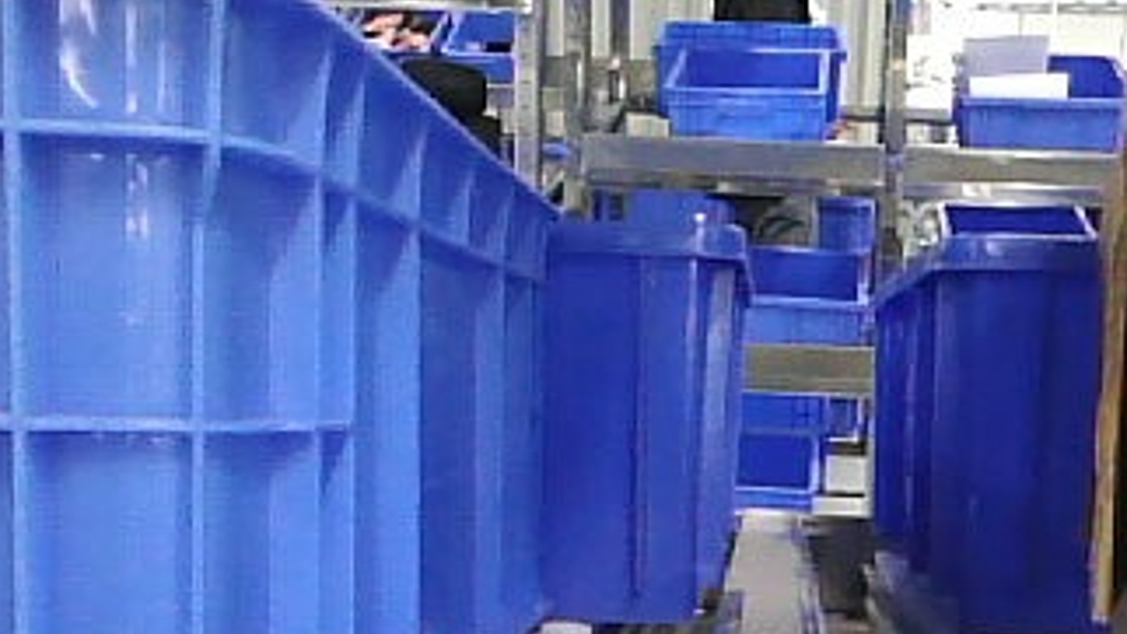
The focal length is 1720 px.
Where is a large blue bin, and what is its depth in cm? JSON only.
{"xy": [988, 327], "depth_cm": 73.1}
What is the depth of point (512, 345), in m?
0.622
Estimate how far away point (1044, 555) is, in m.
0.743
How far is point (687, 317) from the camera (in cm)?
72.7
